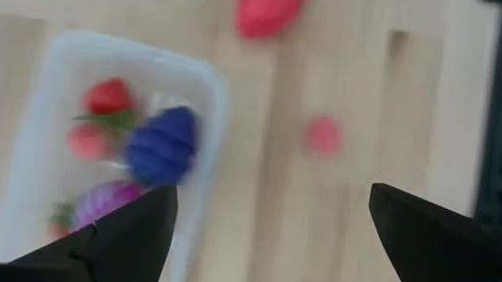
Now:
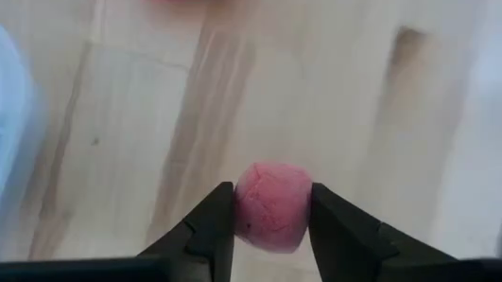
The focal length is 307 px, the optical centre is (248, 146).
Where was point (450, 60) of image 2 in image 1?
[427, 48]
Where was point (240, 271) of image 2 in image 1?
[313, 187]
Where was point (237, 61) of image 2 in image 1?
[298, 66]
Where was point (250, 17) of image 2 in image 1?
[302, 40]
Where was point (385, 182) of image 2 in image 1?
[394, 127]
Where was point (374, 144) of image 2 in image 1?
[385, 105]
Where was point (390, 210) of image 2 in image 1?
[400, 144]
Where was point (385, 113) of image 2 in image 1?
[389, 85]
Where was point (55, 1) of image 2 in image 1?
[196, 47]
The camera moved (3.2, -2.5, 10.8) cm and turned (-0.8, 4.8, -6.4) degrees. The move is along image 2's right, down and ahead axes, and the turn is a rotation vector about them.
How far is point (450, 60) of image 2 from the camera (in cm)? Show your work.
Same point in image 1: (427, 48)
Lens distortion: small
Corrected for the turn = (427, 48) rotated by (0.8, -4.8, 6.4) degrees = (404, 66)
Shift in x = 404 - 450 = -46 px
Pixels from centre = 404 - 248 = 156 px
Depth = (focal length × move right - pixels from centre × move ahead) / shift = (307 × 3.2 - 156 × 10.8) / (-46) = (982.4 - 1684.8) / (-46) = -702.4 / (-46) = 15.3 cm
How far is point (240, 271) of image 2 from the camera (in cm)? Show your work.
Same point in image 1: (313, 187)
Lens distortion: small
Corrected for the turn = (313, 187) rotated by (0.8, -4.8, 6.4) degrees = (282, 188)
Shift in y = 188 - 271 = -83 px
Pixels from centre = 188 - 146 = 42 px
Depth = (focal length × move down - pixels from centre × move ahead) / shift = (307 × (-2.5) - 42 × 10.8) / (-83) = (-767.5 - 453.6) / (-83) = -1221.1 / (-83) = 14.7 cm
